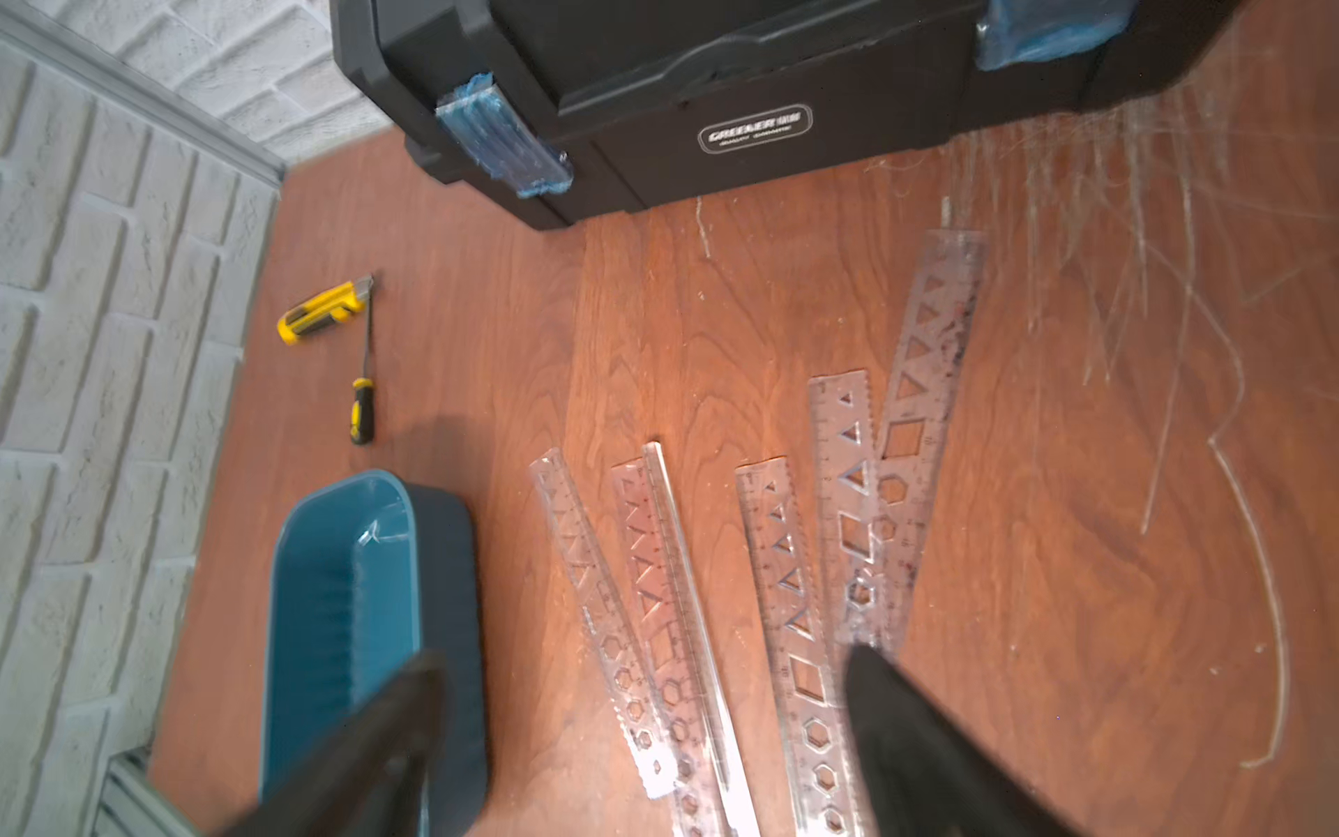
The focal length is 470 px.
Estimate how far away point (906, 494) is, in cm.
24.0
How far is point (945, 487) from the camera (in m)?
0.233
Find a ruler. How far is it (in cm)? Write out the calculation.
Location: (816, 748)
Endpoints: (767, 654), (825, 644)
Apparent size = sqrt((825 - 767)^2 + (654 - 644)^2) = 59 px
Real size ≈ 3.1 cm
Depth = focal length * real size / apparent size = 470 * 3.1 / 59 = 24.7 cm
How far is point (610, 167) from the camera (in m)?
0.292
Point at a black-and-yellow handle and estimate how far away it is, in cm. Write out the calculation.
Location: (365, 416)
Endpoints: (362, 377), (362, 444)
Apparent size = 444 - 377 = 67 px
Real size ≈ 6.1 cm
Depth = focal length * real size / apparent size = 470 * 6.1 / 67 = 42.8 cm
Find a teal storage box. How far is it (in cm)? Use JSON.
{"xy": [374, 594], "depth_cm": 40.3}
